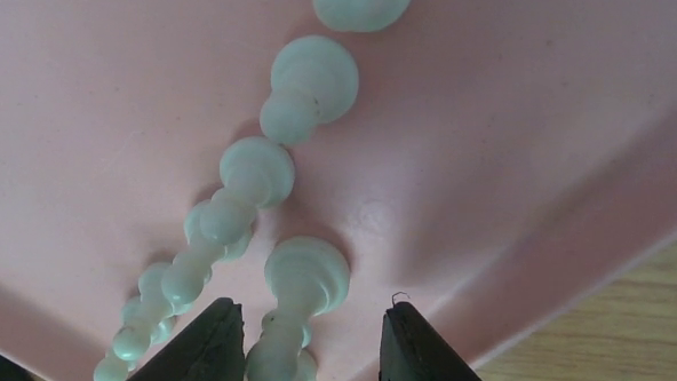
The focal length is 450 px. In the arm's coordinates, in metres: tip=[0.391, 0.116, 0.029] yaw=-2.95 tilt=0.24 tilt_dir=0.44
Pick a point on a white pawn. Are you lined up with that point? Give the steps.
White pawn: pixel (307, 270)
Spot straight below the gripper: (316, 325)
Error right in the picture ~ -0.004 m
Error up in the picture ~ 0.008 m
Picture right, in the arm's axes = (cos(yaw), sin(yaw)) = (cos(-2.95), sin(-2.95)) = (-0.982, -0.190)
Picture up, in the arm's axes = (-sin(yaw), cos(yaw)) = (0.190, -0.982)
Move = error right * picture right + error up * picture up = -0.004 * (-0.982, -0.190) + 0.008 * (0.190, -0.982) = (0.005, -0.007) m
Goal = tip + move = (0.391, 0.116) + (0.005, -0.007) = (0.396, 0.109) m
Distance to move = sqrt(0.005**2 + (-0.007)**2) = 0.009 m
Lined up (within 0.02 m)? 0.009 < 0.02, so yes
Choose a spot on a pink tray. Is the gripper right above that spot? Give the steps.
Pink tray: pixel (498, 172)
Spot straight below the gripper: (316, 325)
Error right in the picture ~ 0.031 m
Error up in the picture ~ 0.034 m
Picture right, in the arm's axes = (cos(yaw), sin(yaw)) = (cos(-2.95), sin(-2.95)) = (-0.982, -0.190)
Picture up, in the arm's axes = (-sin(yaw), cos(yaw)) = (0.190, -0.982)
Move = error right * picture right + error up * picture up = 0.031 * (-0.982, -0.190) + 0.034 * (0.190, -0.982) = (-0.024, -0.039) m
Goal = tip + move = (0.391, 0.116) + (-0.024, -0.039) = (0.367, 0.077) m
Distance to move = sqrt((-0.024)**2 + (-0.039)**2) = 0.046 m
Lined up (within 0.02 m)? 0.046 >= 0.02, so no
